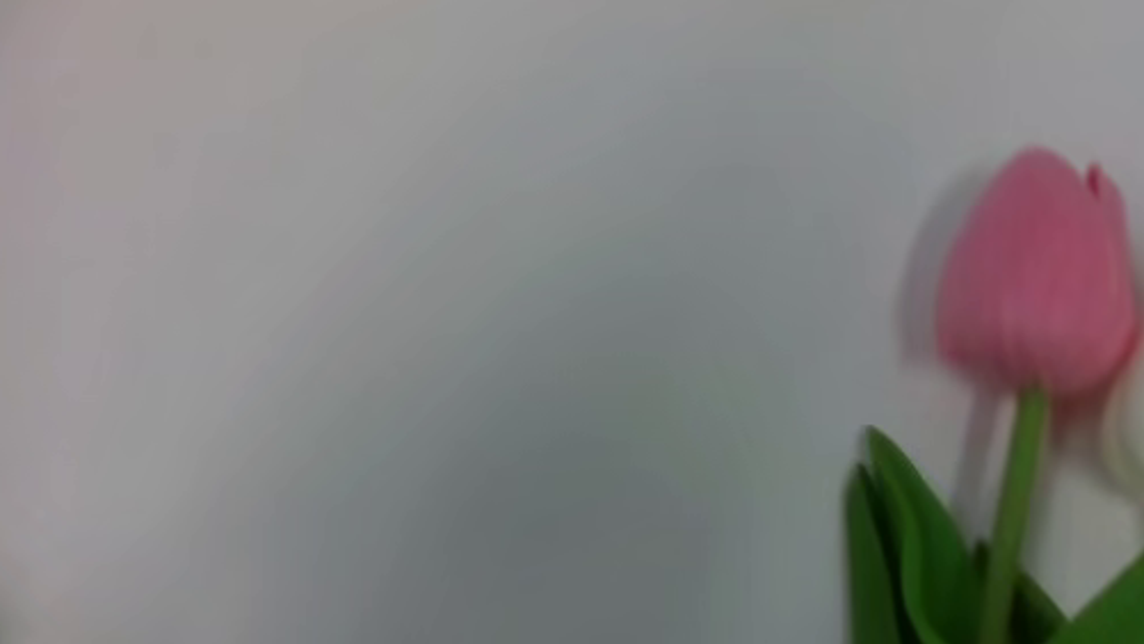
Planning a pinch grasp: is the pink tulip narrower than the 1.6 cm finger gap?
No
